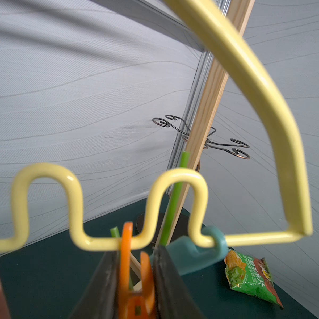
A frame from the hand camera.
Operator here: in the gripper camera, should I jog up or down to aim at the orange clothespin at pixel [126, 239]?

up

